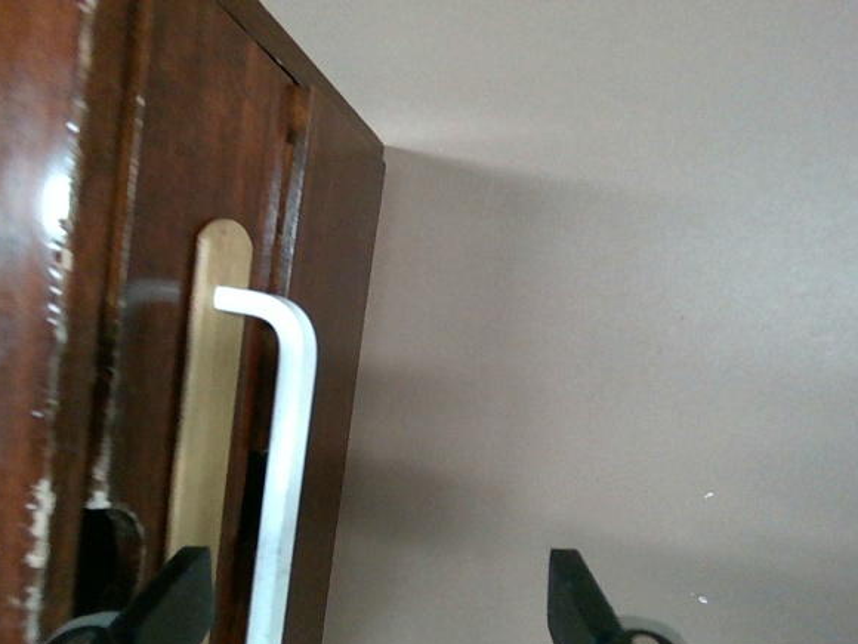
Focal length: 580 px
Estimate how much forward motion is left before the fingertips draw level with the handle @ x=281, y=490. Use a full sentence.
Only counting the approach direction, the handle @ x=281, y=490 is forward of the fingertip plane by 0.013 m.
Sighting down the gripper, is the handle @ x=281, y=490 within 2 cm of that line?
no
